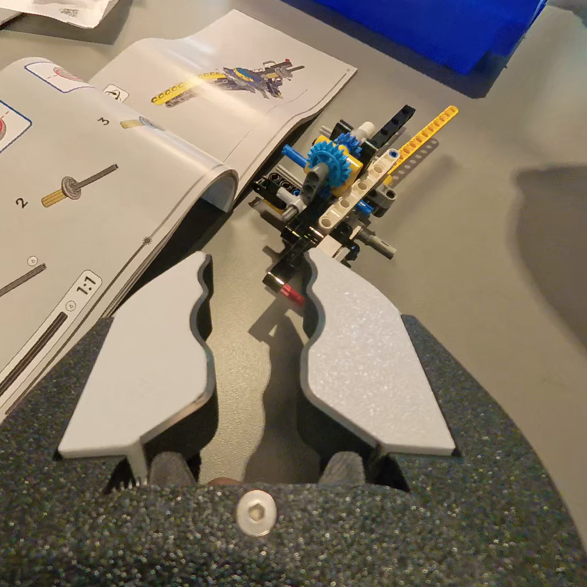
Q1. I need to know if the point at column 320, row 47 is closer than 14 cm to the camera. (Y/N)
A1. N.

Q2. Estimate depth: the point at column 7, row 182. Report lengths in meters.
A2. 0.143 m.

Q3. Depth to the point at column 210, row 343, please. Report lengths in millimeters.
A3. 163 mm.

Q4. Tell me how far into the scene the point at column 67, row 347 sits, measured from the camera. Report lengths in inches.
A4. 5.3 in.

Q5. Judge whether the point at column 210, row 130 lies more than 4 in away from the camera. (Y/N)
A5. Y.

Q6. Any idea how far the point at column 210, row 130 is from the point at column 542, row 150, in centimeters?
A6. 26.2 cm.

